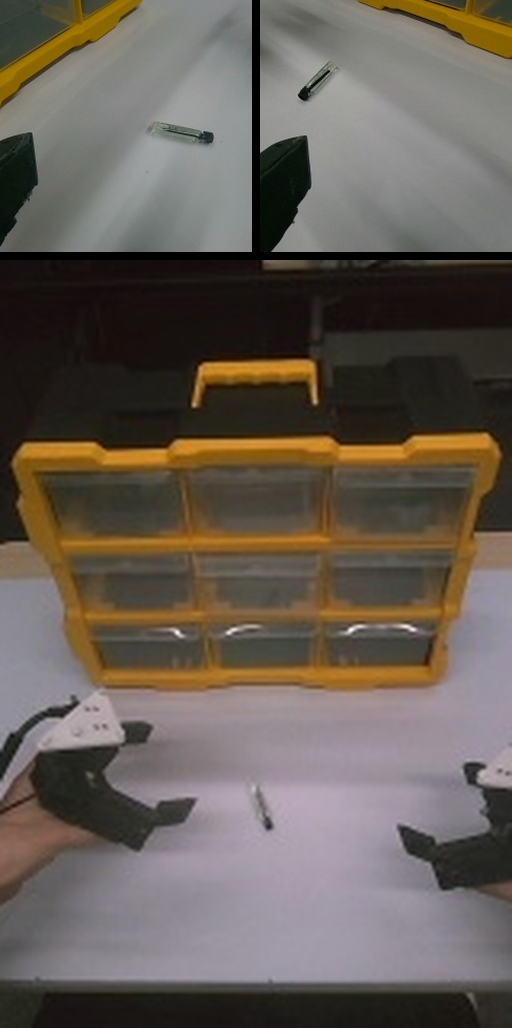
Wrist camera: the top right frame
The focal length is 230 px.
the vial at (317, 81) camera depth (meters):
0.23
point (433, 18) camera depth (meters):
0.26
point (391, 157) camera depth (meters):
0.17
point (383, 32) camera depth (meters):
0.28
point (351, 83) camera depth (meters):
0.23
